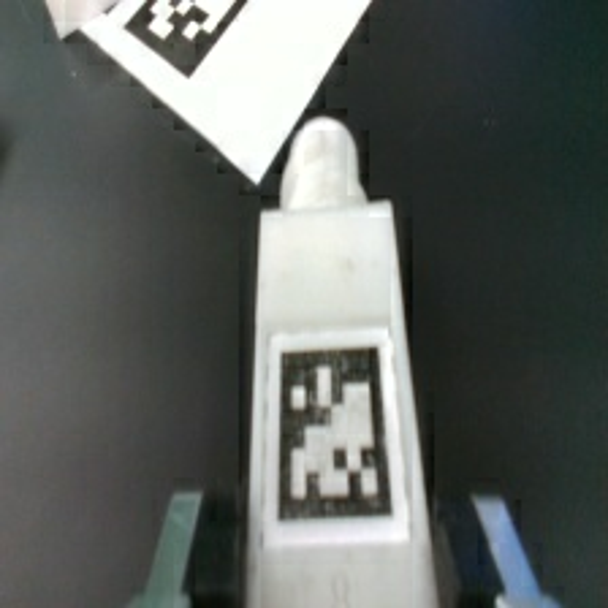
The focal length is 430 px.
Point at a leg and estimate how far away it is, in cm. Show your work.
Position in the image: (332, 327)
Opposite edges: (253, 362), (408, 362)
Size in the image = 408 - 253 = 155 px
Real size ≈ 2.7 cm
Depth = focal length * real size / size in the image = 430 * 2.7 / 155 = 7.5 cm
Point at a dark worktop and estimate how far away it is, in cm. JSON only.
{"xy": [82, 327], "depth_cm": 13.7}
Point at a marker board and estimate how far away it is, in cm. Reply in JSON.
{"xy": [232, 69], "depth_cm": 17.8}
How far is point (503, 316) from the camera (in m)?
0.119
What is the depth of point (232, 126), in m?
0.164
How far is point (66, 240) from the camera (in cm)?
15.3
